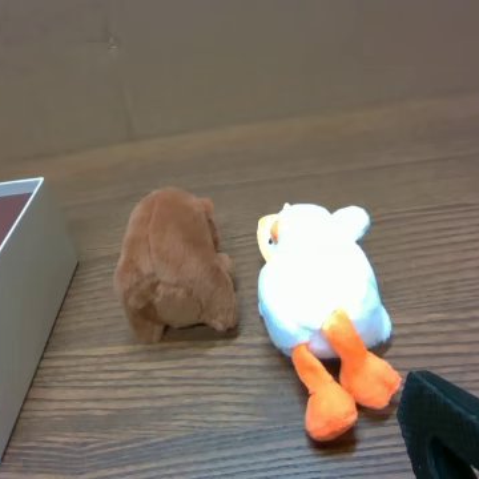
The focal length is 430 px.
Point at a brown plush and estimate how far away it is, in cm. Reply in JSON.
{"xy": [173, 285], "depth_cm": 27.8}
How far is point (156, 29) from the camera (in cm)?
53.6
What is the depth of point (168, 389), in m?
0.282
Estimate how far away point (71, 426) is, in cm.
27.3
